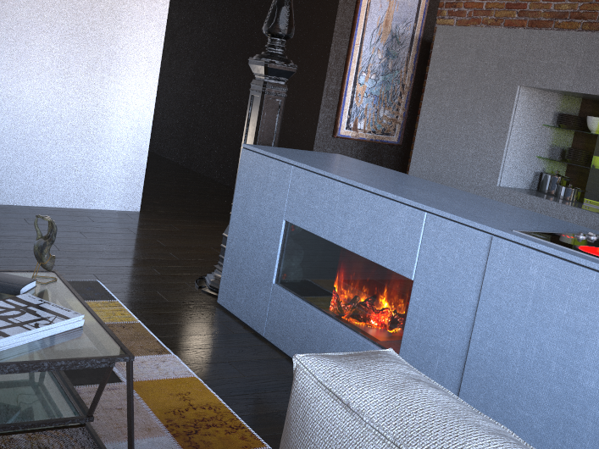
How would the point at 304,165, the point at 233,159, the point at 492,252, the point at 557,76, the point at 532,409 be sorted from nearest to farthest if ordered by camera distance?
the point at 532,409
the point at 492,252
the point at 304,165
the point at 557,76
the point at 233,159

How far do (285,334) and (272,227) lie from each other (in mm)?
488

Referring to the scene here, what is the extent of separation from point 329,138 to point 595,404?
4.74 meters

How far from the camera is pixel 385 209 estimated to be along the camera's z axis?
2795 mm

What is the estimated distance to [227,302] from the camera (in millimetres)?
3774

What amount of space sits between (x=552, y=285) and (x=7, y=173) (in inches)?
163

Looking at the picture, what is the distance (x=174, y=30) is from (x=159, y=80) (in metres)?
0.68

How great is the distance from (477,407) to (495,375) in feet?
0.43

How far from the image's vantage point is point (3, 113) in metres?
5.09

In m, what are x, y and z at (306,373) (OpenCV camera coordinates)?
(0.01, 0.29, 1.50)

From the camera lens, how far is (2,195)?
5.22 metres

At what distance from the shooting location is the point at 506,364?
2305 millimetres

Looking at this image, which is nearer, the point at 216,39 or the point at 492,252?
the point at 492,252

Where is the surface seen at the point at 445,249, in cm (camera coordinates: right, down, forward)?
(49, 8, 254)

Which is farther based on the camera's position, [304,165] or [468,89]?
[468,89]

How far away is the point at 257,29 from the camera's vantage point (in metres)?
7.42

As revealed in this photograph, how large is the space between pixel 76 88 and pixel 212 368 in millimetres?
2997

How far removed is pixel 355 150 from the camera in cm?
678

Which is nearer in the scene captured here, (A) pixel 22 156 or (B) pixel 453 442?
(B) pixel 453 442

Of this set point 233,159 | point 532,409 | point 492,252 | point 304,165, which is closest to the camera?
point 532,409

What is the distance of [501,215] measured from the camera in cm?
270

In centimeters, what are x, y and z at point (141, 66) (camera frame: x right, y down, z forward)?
(-117, -117, 552)

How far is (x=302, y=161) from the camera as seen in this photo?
11.0 ft
